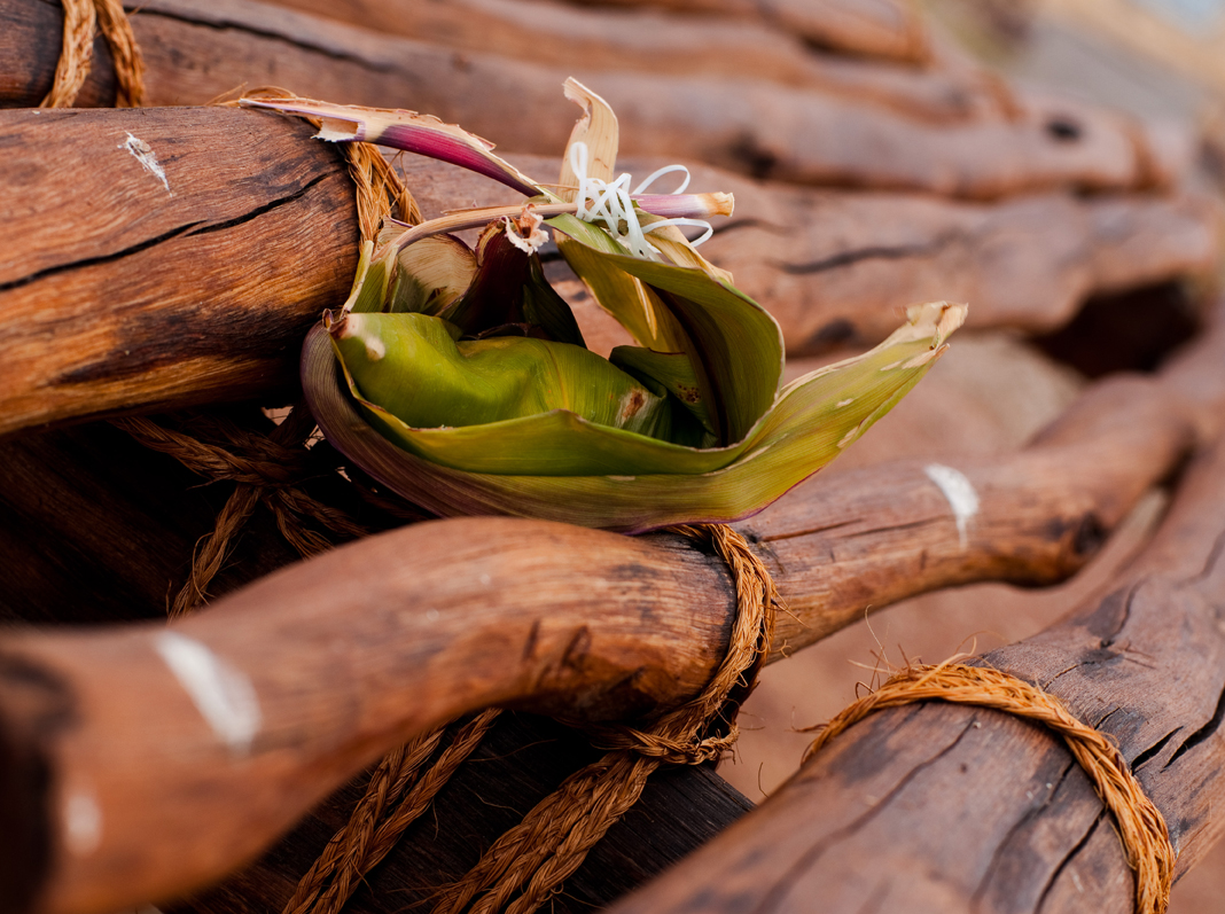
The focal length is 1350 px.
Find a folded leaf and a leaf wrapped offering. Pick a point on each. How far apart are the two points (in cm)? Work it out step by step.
Folded leaf: at (646, 494), depth ≈ 41.1 cm
Leaf wrapped offering: at (532, 375), depth ≈ 42.1 cm
Gap across the image ≈ 5.1 cm
Depth gap = 42.1 − 41.1 = 1.0 cm
Distance = √(gap across the image² + depth gap²) = √(5.1² + 1.0²) = 5.2 cm
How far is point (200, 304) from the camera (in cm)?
41.5
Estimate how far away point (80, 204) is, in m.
0.392
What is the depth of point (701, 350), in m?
0.427
